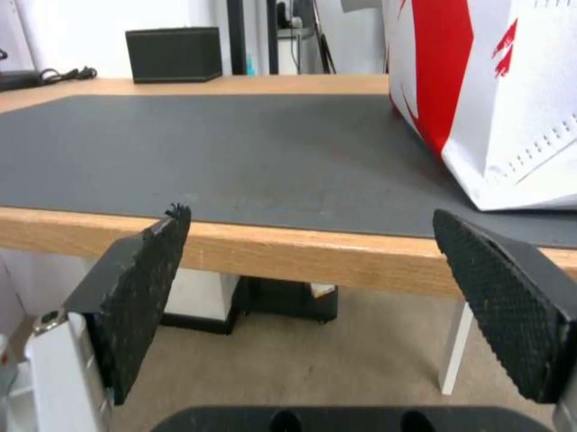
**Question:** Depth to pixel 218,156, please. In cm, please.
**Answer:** 32.5 cm

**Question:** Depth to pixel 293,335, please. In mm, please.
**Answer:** 1172 mm

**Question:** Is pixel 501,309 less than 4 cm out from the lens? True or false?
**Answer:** false

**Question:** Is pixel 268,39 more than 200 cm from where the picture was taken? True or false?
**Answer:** false

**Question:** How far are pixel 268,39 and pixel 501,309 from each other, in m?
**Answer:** 1.529 m

